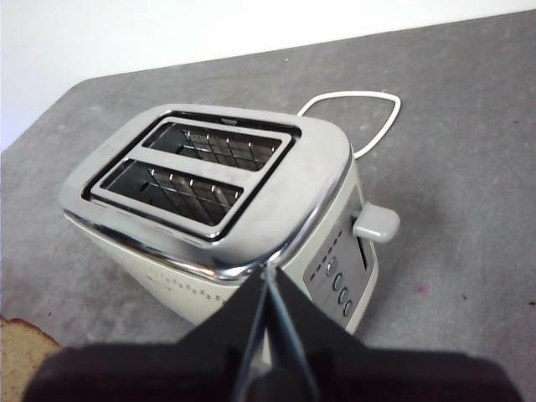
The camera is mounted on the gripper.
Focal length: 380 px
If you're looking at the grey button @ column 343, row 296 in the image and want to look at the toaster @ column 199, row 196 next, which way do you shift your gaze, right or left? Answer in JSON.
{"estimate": "left"}
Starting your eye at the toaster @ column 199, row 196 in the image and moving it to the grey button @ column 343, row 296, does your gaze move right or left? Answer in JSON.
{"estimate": "right"}
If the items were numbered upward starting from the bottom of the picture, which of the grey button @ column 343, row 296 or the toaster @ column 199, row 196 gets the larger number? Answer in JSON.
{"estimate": "the toaster"}
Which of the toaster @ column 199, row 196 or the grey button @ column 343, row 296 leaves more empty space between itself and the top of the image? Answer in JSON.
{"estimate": "the grey button"}
